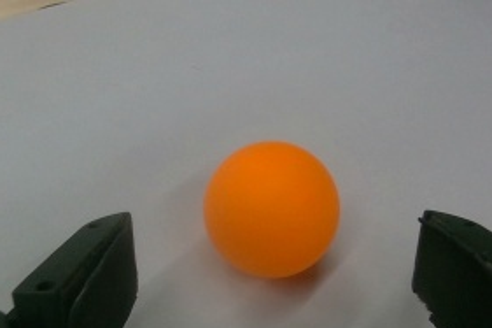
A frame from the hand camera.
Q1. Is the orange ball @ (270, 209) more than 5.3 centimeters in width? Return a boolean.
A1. False

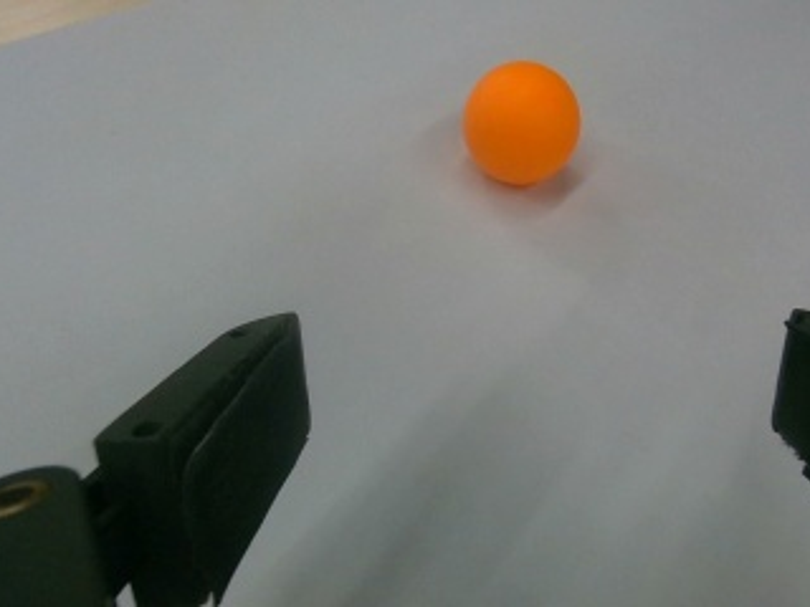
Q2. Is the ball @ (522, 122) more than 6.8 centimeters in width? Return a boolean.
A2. False

